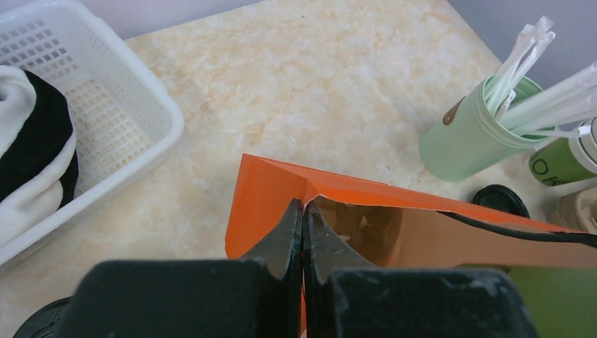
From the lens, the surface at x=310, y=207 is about 13 centimeters away.
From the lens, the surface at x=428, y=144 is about 50 centimeters away.
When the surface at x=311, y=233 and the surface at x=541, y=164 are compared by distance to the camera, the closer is the surface at x=311, y=233.
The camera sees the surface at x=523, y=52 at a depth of 37 centimeters.
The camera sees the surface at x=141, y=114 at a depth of 43 centimeters.
